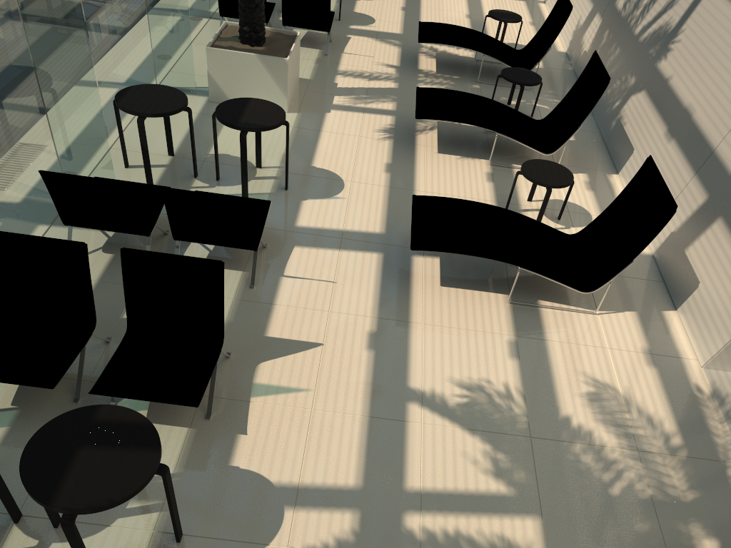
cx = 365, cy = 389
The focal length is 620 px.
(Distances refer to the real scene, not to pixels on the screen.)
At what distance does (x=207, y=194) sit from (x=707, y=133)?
498cm

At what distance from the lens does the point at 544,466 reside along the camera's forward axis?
4.47 meters

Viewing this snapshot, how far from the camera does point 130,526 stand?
3.80 m

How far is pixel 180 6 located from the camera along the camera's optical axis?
7.31m

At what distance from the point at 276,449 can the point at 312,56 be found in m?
7.37

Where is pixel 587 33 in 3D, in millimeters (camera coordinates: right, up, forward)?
(3582, 5765, 10057)

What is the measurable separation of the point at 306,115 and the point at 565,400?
5231mm

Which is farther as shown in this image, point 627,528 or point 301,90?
point 301,90

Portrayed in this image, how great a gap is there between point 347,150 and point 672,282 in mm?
3910

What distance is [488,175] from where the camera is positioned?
24.2 ft

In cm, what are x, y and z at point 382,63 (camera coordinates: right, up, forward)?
(27, 497, 946)

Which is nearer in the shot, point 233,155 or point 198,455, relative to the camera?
point 198,455

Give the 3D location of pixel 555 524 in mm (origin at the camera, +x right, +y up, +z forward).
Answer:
(1261, -899, 4142)

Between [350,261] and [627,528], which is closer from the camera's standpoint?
[627,528]

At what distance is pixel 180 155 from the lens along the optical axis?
6894 mm

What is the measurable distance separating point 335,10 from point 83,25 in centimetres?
731

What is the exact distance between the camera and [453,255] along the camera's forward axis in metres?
6.17

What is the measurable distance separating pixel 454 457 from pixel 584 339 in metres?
1.92

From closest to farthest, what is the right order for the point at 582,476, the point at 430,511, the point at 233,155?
the point at 430,511 → the point at 582,476 → the point at 233,155

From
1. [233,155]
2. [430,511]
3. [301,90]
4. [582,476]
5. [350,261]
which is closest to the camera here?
[430,511]

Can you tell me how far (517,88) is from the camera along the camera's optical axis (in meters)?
9.38

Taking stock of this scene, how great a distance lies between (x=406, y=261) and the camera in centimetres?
601

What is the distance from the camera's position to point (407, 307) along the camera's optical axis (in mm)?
5529
